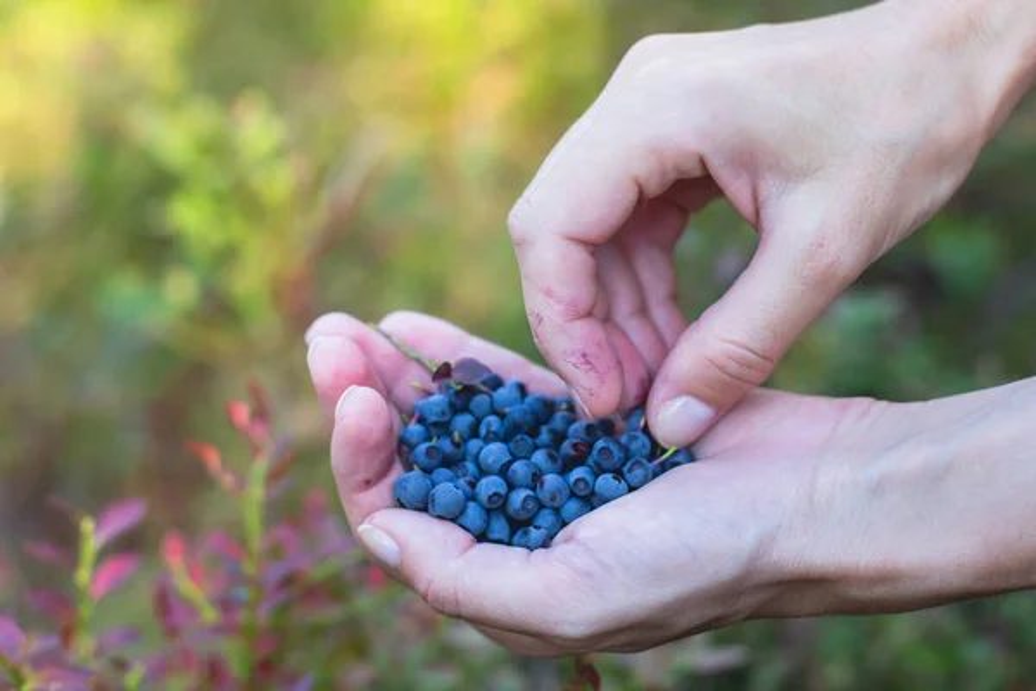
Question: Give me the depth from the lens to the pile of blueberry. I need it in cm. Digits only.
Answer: 45.4

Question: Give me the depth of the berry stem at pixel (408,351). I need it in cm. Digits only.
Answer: 46.9

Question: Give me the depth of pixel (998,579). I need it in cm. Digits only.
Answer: 41.0

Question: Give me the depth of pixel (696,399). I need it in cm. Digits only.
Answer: 45.5

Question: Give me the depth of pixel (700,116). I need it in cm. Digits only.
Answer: 44.6

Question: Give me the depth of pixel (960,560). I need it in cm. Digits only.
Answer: 40.7

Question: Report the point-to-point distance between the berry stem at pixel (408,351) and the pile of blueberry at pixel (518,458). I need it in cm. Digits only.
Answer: 4.5

